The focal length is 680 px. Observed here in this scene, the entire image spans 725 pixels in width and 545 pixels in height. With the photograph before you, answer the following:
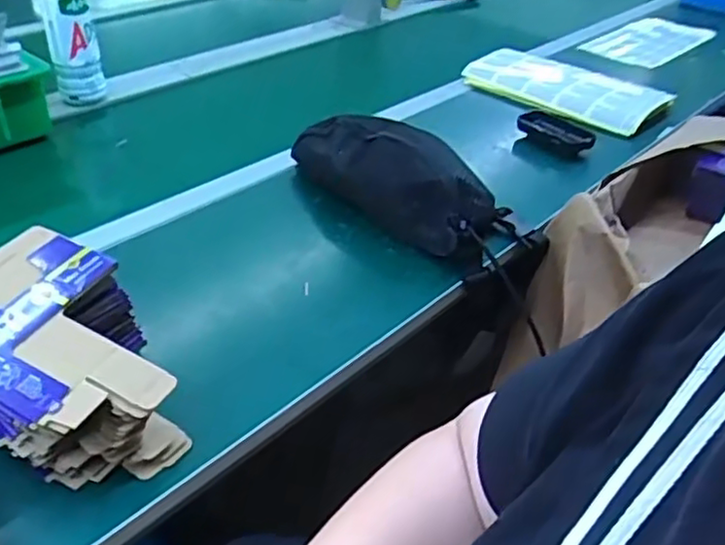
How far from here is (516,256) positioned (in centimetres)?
74.7

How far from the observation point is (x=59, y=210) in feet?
3.230

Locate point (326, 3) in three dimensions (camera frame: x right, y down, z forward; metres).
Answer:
(-0.105, -0.771, 1.951)

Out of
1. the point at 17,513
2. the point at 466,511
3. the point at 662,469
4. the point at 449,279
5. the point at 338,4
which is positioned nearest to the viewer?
the point at 662,469

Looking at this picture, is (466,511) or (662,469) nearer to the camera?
(662,469)

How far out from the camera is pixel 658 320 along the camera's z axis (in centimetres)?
28.8

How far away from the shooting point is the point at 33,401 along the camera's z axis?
45.0 centimetres

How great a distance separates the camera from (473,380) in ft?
3.176

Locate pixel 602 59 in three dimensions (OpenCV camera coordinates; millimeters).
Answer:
(452, -401, 1283)

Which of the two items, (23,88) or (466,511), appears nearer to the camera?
(466,511)

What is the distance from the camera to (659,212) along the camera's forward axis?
33.05 inches

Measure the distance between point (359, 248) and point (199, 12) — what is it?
35.90 inches

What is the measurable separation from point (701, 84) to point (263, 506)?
0.974m

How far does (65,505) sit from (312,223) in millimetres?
429

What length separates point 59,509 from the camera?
1.544 ft

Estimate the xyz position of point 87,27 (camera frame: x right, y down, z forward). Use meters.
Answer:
(-0.387, -0.344, 0.958)

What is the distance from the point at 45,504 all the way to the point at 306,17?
1594mm

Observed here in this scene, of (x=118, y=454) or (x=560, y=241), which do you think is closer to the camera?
(x=118, y=454)

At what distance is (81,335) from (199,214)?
33.4 centimetres

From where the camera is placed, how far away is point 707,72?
118.5 centimetres

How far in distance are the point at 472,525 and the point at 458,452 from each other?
1.94 inches

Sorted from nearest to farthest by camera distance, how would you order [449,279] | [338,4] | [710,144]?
[449,279] → [710,144] → [338,4]

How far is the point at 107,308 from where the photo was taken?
1.867ft
